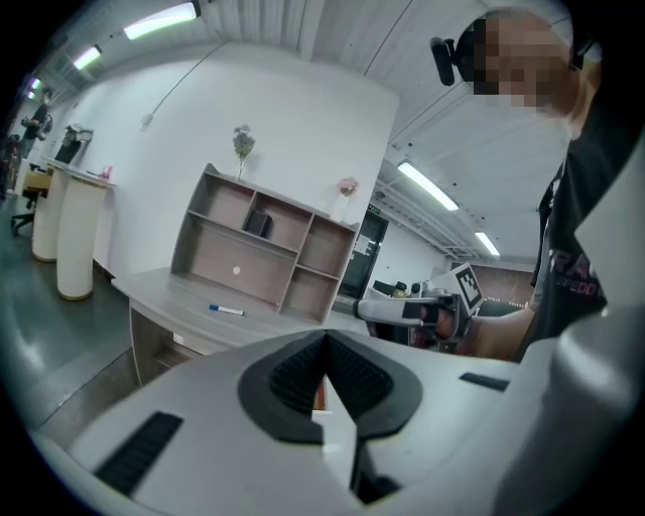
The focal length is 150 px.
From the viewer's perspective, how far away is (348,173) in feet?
2.45

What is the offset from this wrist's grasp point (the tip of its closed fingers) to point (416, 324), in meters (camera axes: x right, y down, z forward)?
(0.082, 0.011, 0.015)

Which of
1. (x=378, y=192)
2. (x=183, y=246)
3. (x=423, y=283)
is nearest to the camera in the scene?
(x=423, y=283)

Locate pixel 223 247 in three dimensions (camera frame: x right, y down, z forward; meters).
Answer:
(-0.454, -0.044, 0.625)

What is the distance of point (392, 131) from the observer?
1247mm

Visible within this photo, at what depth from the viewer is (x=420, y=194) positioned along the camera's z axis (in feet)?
6.70

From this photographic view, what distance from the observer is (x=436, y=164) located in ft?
4.55

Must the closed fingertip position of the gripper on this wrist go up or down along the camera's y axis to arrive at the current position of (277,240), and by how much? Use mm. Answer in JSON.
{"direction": "up", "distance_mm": 130}

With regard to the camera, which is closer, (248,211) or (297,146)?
(248,211)

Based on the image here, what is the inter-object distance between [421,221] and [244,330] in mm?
3577

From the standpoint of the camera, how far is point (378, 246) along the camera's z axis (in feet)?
11.00

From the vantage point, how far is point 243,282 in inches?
26.09

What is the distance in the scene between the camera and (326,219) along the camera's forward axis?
61.4 cm

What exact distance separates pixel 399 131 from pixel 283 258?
5.596 feet

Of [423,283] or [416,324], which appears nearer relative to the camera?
[416,324]

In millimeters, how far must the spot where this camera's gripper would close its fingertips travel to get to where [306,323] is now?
563

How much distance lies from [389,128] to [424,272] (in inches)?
152.28

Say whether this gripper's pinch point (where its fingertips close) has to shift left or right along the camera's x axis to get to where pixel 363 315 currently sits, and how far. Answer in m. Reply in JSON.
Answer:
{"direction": "right", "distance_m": 0.031}

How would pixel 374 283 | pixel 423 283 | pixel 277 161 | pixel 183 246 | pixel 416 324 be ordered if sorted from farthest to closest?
pixel 374 283 > pixel 277 161 > pixel 183 246 > pixel 423 283 > pixel 416 324

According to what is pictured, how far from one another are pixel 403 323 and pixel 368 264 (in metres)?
3.42

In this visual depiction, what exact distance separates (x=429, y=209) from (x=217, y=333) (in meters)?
3.15

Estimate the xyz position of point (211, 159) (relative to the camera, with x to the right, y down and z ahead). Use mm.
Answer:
(-559, -489, 587)

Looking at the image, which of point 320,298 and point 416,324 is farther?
point 320,298

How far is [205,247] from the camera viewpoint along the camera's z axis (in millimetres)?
603

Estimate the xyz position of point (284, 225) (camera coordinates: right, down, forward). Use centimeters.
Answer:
(-17.6, -14.7, 68.7)

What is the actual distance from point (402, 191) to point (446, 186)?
0.69 m

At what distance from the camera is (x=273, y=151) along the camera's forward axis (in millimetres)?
655
